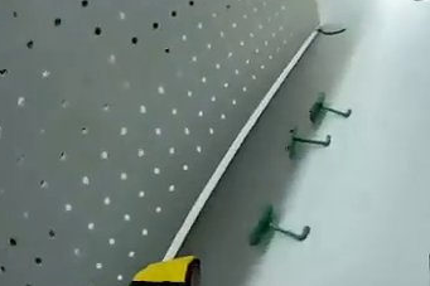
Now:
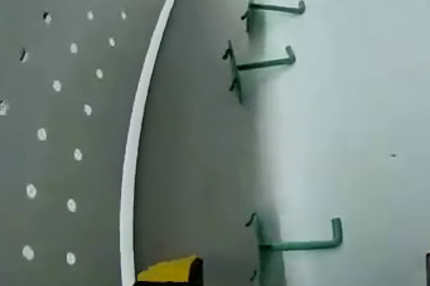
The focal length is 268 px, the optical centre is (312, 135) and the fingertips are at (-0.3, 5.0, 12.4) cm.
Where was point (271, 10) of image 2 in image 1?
[330, 111]
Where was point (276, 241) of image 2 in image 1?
[273, 224]
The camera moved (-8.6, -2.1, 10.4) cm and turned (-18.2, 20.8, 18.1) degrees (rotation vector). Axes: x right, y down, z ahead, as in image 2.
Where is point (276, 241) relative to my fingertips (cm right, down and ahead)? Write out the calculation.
Same point in image 1: (273, 224)
Lens distortion: small
Without the rotation = (273, 224) rotated by (18.2, -20.8, -18.1) degrees = (189, 165)
Disparity in x = 189 - 276 = -87 px
Pixels from centre = 189 - 312 = -123 px
Depth = (focal length * move right - pixels from centre * move ahead) / disparity = (268 * (-8.6) - (-123) * 10.4) / (-87) = (-2304.8 - (-1279.2)) / (-87) = -1025.6 / (-87) = 11.8 cm
Right of the camera: about -1.7 cm
Down from the camera: about 4.9 cm
From the fingertips = (right, down, depth) - fingertips = (-1.7, 4.9, 11.8) - (-0.3, 5.0, 12.4) = (-1.4, -0.1, -0.6) cm
Between the fingers? yes
